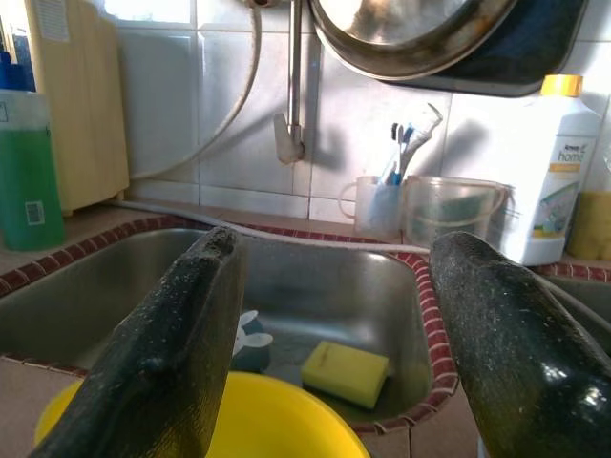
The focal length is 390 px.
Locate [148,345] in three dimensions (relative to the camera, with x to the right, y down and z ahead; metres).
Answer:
(-0.024, 0.018, 0.058)

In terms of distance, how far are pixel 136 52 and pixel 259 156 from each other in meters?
0.26

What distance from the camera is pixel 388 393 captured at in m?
0.45

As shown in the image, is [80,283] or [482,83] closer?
[80,283]

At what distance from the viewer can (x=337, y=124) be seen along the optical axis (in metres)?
0.58

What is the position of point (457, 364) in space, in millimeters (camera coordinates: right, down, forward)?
(34, 32, 86)

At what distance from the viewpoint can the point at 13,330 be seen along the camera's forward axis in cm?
36.8

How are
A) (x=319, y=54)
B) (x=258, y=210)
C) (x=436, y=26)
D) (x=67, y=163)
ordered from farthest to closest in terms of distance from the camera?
(x=258, y=210), (x=319, y=54), (x=67, y=163), (x=436, y=26)

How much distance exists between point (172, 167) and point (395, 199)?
1.224 feet

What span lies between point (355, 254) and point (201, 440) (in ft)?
1.54

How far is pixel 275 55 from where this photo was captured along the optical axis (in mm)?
570

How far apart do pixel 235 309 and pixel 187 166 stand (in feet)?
1.97

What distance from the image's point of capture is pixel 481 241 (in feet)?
0.30

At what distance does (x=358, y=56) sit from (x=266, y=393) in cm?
45.7

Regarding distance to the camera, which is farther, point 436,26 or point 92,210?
point 92,210

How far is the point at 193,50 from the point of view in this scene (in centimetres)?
59.6

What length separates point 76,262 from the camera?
0.45m

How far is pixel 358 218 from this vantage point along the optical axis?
0.56 metres

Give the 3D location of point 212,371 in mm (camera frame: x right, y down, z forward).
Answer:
(-17, 28, 71)

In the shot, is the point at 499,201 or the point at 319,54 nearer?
the point at 499,201

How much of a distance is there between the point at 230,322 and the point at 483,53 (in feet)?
1.67

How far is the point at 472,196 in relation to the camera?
17.97 inches

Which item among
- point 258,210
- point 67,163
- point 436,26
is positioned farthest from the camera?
point 258,210
